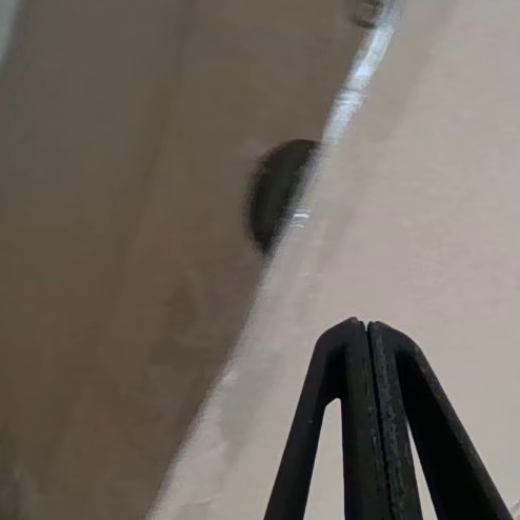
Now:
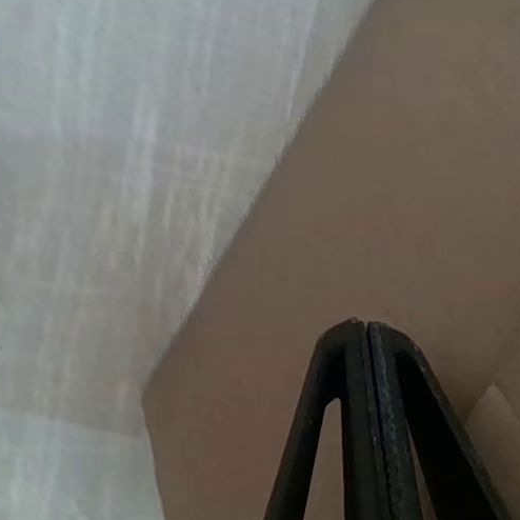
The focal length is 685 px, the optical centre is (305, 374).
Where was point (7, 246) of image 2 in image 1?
out of view
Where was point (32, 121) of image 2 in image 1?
out of view
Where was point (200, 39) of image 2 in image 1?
out of view
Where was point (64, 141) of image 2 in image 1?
out of view
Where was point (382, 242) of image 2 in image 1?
out of view
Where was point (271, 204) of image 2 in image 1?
out of view
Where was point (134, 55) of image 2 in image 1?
out of view
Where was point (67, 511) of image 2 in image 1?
out of view
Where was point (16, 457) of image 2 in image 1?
out of view
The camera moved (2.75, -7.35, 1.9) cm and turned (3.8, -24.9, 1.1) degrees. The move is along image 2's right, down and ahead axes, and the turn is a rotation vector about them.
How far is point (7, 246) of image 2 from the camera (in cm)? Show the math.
Same point in image 1: out of view, so can't triangulate
Depth ~ 20.8 cm
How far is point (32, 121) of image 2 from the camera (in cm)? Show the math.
Same point in image 1: out of view, so can't triangulate
Depth ~ 19.2 cm
